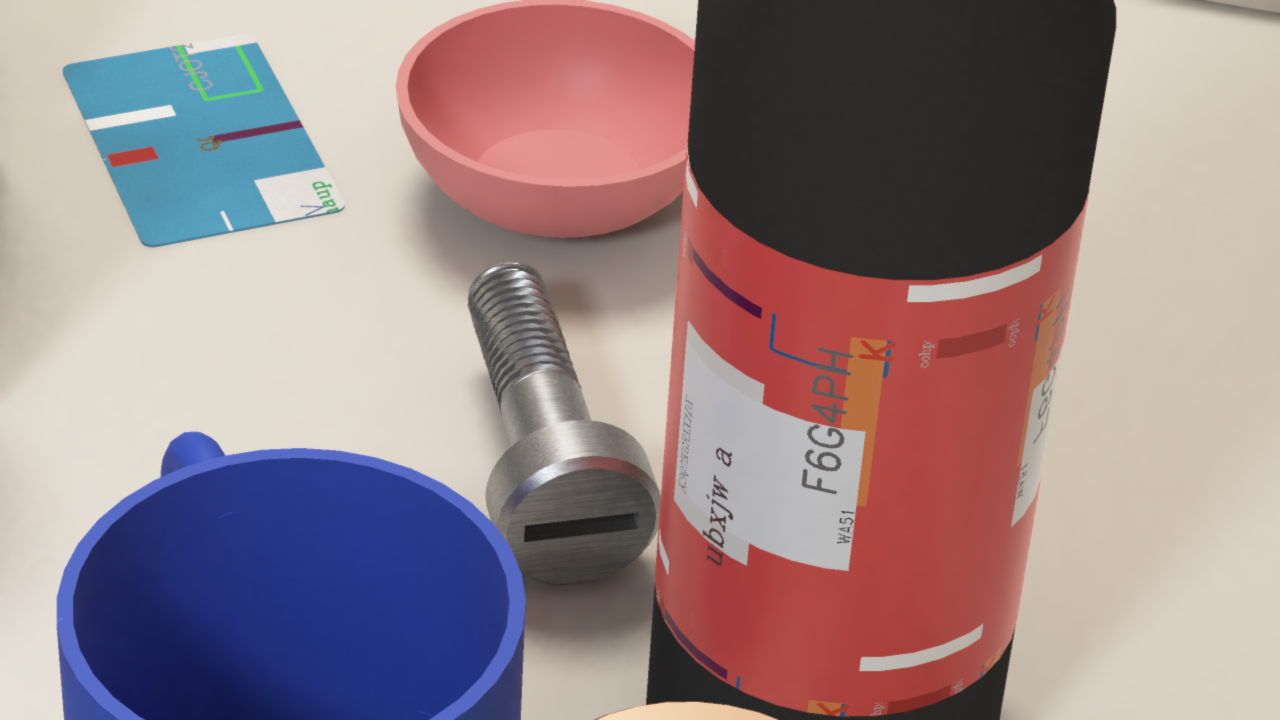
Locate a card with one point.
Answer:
(201, 140)

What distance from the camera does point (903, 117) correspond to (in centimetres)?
57.3

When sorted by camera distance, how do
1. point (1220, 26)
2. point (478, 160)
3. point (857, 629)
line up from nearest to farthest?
point (857, 629), point (478, 160), point (1220, 26)

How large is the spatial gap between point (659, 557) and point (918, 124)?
0.466 feet

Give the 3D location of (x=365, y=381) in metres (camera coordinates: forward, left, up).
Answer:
(0.802, 0.066, -0.005)

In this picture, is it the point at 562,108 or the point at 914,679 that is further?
the point at 562,108

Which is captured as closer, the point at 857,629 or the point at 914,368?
the point at 914,368

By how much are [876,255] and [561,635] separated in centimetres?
17.5

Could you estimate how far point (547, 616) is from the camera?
74.0 centimetres

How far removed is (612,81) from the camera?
0.88 m

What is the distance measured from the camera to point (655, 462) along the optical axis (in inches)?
30.85

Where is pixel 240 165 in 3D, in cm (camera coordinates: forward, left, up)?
(86.7, 10.4, 5.1)

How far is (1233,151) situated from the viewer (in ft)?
2.94

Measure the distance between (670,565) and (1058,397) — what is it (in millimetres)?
171

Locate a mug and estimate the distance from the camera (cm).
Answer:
(290, 595), 67.1 cm

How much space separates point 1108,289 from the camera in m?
0.85

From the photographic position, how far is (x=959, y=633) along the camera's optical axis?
2.162ft

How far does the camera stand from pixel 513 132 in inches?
34.59

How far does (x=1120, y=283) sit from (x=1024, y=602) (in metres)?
0.13
